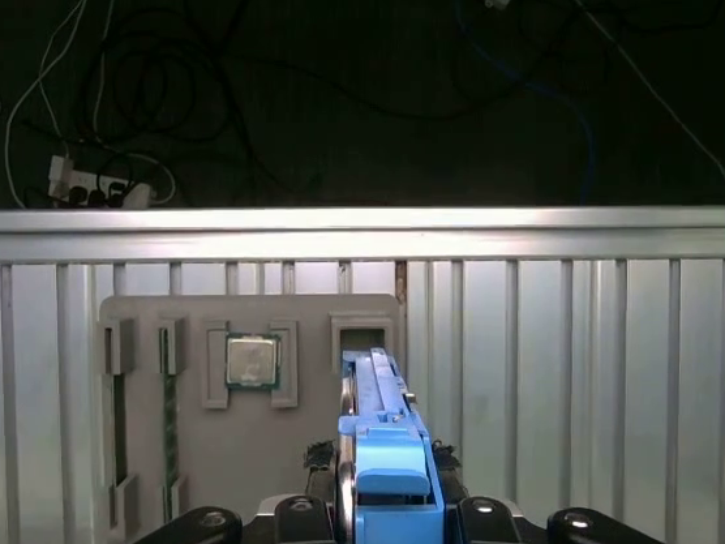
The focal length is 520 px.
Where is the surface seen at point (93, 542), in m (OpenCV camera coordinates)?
(-0.193, 0.193, 0.359)

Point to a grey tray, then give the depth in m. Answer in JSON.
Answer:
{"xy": [322, 328], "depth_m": 0.356}

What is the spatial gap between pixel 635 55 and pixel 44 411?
135.5 cm

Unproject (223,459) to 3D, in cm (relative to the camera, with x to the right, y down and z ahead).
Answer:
(-9.7, 13.1, 35.4)

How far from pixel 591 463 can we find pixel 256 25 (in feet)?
3.684

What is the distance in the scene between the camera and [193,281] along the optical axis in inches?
14.09

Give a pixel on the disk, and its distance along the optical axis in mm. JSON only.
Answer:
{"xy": [378, 393], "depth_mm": 182}

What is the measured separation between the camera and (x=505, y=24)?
1191mm

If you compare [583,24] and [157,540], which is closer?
[157,540]

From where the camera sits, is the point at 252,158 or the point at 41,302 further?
the point at 252,158

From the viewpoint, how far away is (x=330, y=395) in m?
0.356

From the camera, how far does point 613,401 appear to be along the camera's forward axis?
0.377m

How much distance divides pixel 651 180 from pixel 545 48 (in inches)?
15.56

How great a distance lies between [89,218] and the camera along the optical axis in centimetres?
35.3

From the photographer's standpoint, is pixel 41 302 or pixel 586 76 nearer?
pixel 41 302

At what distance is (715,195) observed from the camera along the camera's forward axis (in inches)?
48.49

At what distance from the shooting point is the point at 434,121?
1189 mm

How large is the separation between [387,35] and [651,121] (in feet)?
2.125

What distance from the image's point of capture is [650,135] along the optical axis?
4.002ft
